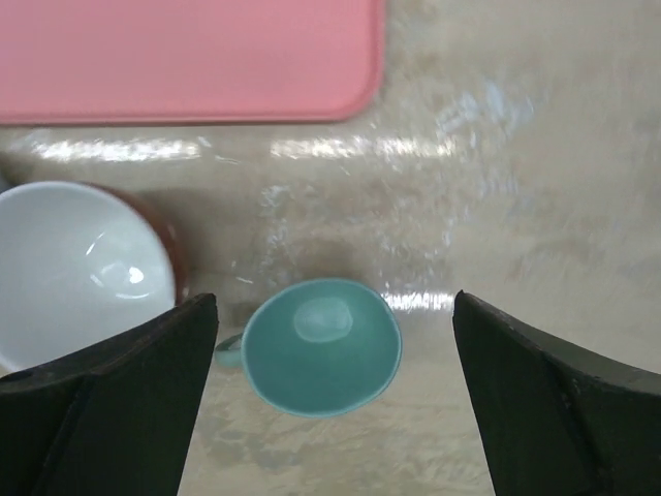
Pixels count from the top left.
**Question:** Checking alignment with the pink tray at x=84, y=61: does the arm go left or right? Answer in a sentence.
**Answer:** To reach the pink tray, the hand has to go left.

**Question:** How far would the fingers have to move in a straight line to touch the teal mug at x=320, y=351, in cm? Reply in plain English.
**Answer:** Straight-line range from the fingertips to the teal mug at x=320, y=351: 15.2 centimetres.

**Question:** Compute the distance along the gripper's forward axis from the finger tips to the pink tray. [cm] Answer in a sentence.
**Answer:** Moving straight along its axis, the tool tip reaches the level of the pink tray after 18.1 centimetres.

